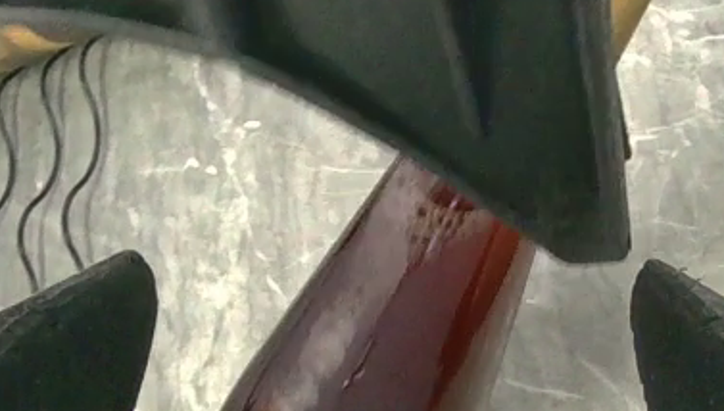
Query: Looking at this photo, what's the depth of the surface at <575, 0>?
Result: 12.4 cm.
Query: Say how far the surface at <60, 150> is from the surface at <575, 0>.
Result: 42.7 cm.
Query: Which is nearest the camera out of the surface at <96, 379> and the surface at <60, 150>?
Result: The surface at <96, 379>.
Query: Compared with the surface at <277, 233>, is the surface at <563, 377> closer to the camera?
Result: Yep.
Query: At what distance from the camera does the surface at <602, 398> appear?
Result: 30.6 cm.
